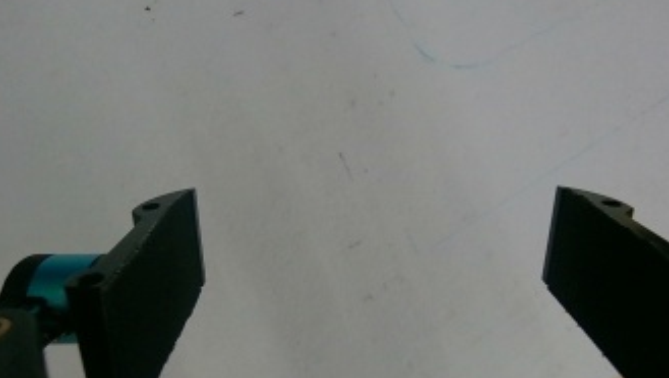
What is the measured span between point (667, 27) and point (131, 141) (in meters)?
0.320

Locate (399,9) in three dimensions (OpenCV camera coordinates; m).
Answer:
(0.034, -0.095, 0.232)

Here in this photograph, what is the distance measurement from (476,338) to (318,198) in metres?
0.114

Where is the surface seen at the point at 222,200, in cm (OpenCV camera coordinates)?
(-5.2, 0.5, 20.7)

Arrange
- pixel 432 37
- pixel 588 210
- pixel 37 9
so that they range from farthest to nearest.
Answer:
pixel 432 37, pixel 37 9, pixel 588 210

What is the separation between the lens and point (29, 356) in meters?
0.051

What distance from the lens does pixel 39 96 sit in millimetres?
189

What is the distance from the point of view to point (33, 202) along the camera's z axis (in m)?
0.187

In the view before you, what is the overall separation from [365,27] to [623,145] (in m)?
0.171

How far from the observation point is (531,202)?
0.248m

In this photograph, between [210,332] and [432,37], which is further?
[432,37]

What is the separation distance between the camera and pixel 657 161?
0.889 ft

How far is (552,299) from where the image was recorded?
0.817 feet

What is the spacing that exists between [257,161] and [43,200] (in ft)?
0.308

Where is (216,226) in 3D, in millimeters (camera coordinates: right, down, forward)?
(-55, 18, 206)

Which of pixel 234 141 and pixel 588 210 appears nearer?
pixel 588 210

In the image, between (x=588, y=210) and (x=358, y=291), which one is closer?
(x=588, y=210)

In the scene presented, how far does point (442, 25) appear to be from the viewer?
23.7 cm

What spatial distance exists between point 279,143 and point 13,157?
11.5cm

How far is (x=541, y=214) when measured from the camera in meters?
0.249

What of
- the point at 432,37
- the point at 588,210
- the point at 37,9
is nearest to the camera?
the point at 588,210

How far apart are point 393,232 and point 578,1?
7.03 inches

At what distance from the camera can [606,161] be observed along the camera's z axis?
0.262m
